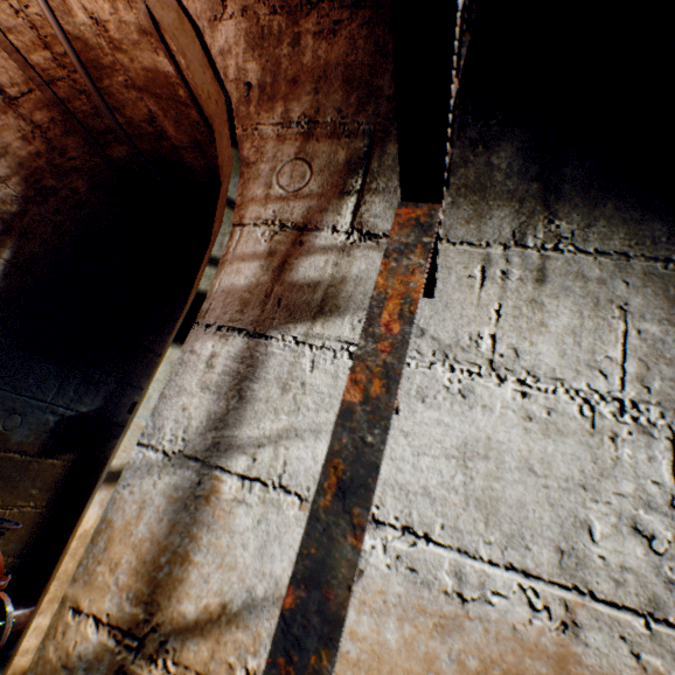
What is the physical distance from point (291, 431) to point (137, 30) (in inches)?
68.1

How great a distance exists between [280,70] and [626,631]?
1.51 m

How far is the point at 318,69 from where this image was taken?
43.0 inches

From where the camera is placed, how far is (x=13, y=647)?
8.33 ft

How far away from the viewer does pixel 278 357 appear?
914mm

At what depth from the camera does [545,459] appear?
0.72m

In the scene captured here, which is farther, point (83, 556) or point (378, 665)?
point (83, 556)

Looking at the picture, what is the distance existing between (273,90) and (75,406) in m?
2.66

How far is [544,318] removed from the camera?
0.83m

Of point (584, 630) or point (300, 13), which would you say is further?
point (300, 13)

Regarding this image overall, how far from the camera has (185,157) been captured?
83.2 inches

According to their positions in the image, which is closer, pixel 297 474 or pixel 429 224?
pixel 429 224

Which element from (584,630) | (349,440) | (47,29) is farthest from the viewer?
(47,29)

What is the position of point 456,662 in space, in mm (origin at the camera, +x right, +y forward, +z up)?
(191, 619, -527)

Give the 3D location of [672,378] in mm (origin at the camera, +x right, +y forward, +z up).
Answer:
(644, 735, -80)

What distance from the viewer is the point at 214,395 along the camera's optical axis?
904mm

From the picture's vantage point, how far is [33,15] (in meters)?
1.53

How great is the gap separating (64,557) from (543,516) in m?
0.99

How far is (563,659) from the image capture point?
0.60m

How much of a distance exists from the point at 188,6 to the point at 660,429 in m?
1.70

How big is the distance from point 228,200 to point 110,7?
1076 mm

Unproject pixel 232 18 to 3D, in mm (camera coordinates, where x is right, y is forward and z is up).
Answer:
(-327, 1139, 995)

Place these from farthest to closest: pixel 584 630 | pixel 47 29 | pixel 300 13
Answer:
pixel 47 29 → pixel 300 13 → pixel 584 630
